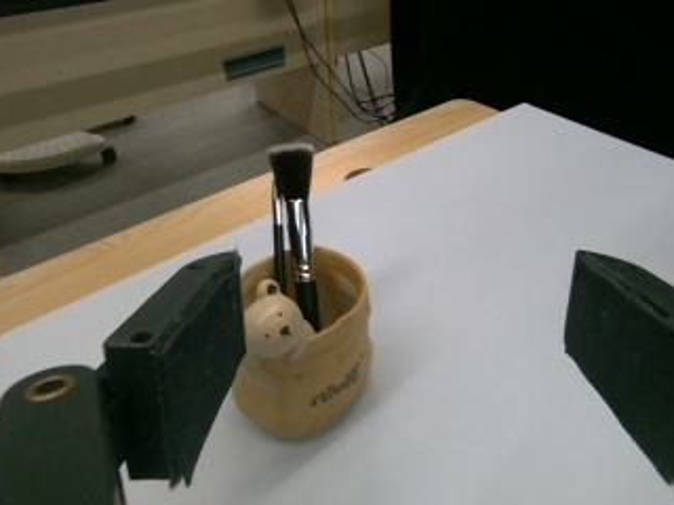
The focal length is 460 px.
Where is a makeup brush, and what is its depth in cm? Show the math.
Position in the image: (291, 156)
Opposite edges: (290, 143), (296, 293)
Apparent size = √((296 − 290)² + (293 − 143)²) = 150 px
Physical size ≈ 8.2 cm
Distance from the camera = focal length × physical size / apparent size = 460 × 8.2 / 150 = 25.1 cm
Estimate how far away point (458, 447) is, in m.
0.251
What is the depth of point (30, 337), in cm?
31.5
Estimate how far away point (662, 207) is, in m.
0.413
